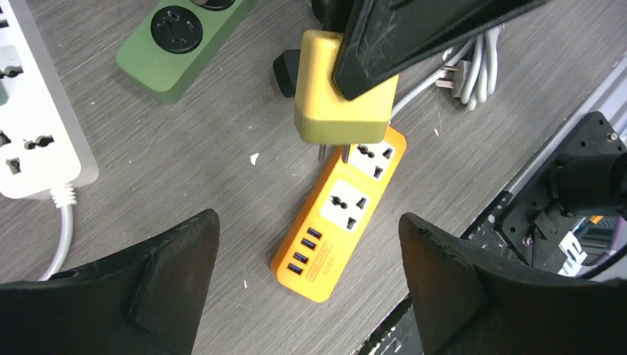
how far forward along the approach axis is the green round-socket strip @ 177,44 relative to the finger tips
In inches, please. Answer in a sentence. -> Looking down the gripper's axis, the fingertips are behind the green round-socket strip @ 177,44 by 5.7 inches.
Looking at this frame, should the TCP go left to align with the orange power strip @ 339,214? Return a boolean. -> false
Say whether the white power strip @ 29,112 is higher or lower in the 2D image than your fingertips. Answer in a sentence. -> In the 2D image, the white power strip @ 29,112 appears higher than the fingertips.
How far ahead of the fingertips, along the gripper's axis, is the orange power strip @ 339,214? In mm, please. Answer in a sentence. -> The gripper's remaining advance to be level with the orange power strip @ 339,214 is 63 millimetres.
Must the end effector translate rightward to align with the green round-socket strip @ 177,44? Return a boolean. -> false
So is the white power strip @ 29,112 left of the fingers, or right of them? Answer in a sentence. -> Measured against the claw, the white power strip @ 29,112 lies left.
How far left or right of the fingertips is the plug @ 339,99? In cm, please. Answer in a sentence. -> The lateral offset of the plug @ 339,99 from the gripper fingertips is 1.3 centimetres right.
